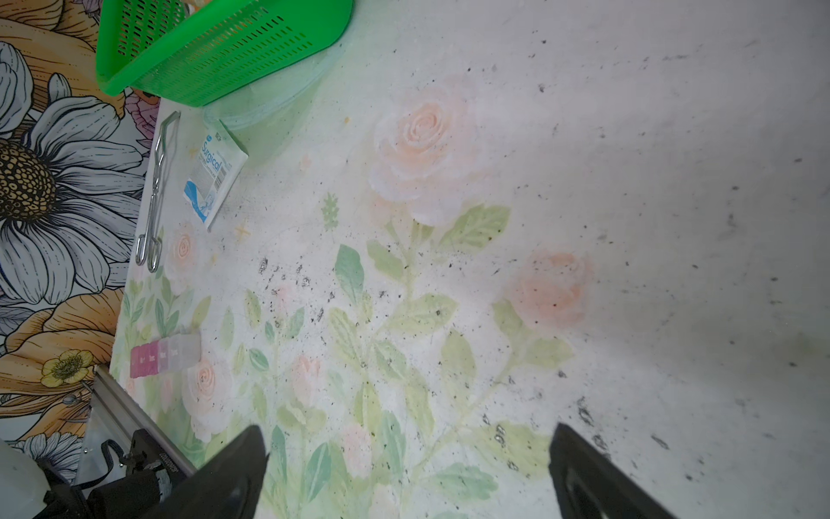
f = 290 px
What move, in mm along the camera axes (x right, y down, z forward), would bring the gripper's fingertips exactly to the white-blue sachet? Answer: (-245, -168, 278)
